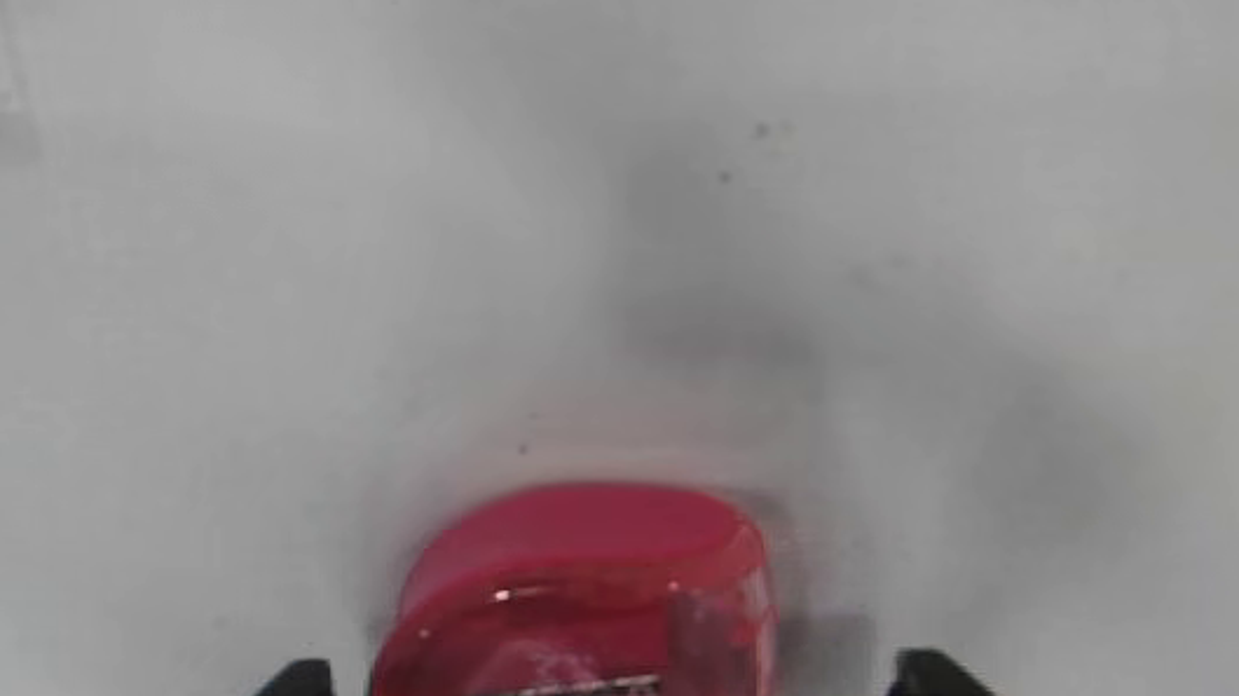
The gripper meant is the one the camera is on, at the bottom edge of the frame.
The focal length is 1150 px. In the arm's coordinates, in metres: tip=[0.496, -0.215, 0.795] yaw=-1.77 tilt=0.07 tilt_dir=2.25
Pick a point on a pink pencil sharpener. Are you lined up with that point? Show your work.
Pink pencil sharpener: pixel (567, 673)
Going straight down, the gripper lands at: (604, 689)
Gap right in the image: about -0.003 m
Gap up in the image: about 0.008 m
Image right, in the arm's axes = (cos(yaw), sin(yaw)) = (cos(-1.77), sin(-1.77)) = (-0.198, -0.980)
Image up, in the arm's axes = (-sin(yaw), cos(yaw)) = (0.980, -0.198)
Move = gap right * image right + gap up * image up = -0.003 * (-0.198, -0.980) + 0.008 * (0.980, -0.198) = (0.008, 0.001) m
Goal = tip + move = (0.496, -0.215) + (0.008, 0.001) = (0.504, -0.214) m
Distance to move = sqrt(0.008^2 + 0.001^2) = 0.008 m
Lined up (within 0.02 m)? 0.008 < 0.02, so yes
